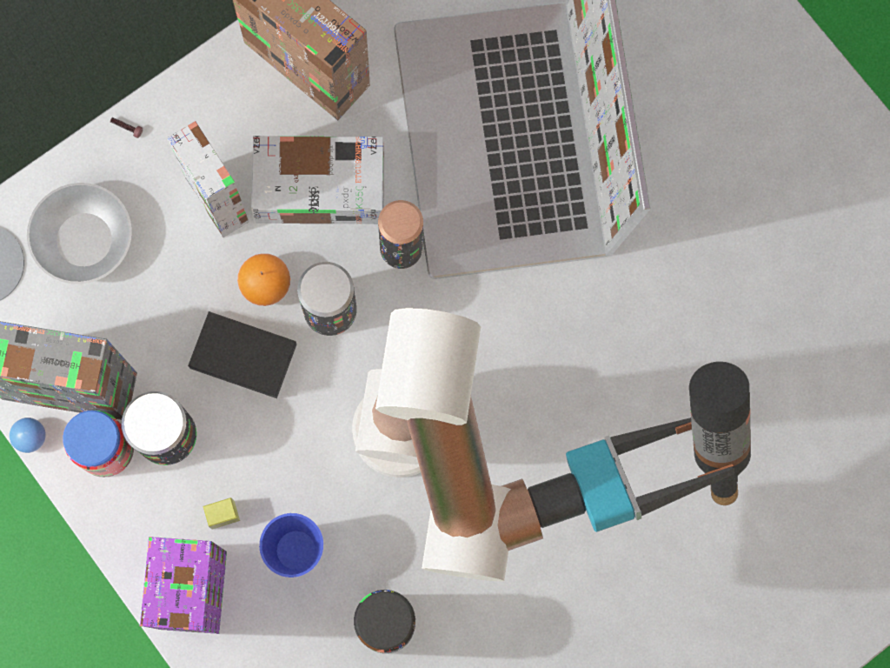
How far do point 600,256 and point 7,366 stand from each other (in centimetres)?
72.9

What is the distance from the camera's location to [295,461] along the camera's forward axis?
2082 millimetres

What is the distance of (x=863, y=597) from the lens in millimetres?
2064

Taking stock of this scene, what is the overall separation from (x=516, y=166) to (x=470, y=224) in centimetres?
9.5

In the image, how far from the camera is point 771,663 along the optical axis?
2046mm

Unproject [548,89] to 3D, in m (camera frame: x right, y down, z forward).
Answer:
(0.131, -0.309, 2.167)

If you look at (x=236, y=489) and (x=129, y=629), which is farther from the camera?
(x=129, y=629)

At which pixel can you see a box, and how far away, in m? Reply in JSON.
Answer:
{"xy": [317, 179], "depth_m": 2.083}

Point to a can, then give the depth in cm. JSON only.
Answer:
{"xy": [159, 428], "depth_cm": 197.6}

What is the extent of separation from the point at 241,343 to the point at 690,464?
56.7cm

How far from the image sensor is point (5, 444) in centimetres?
286.7

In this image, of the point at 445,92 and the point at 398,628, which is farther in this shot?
the point at 445,92

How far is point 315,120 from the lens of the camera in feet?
7.11

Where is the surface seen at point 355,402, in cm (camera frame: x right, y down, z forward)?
(-11.0, 8.3, 209.7)

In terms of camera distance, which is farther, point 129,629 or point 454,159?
point 129,629

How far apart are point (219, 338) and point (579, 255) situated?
1.491ft

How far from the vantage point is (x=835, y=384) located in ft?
6.94

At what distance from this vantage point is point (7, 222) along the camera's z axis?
6.996 feet

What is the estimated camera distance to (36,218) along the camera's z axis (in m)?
2.10
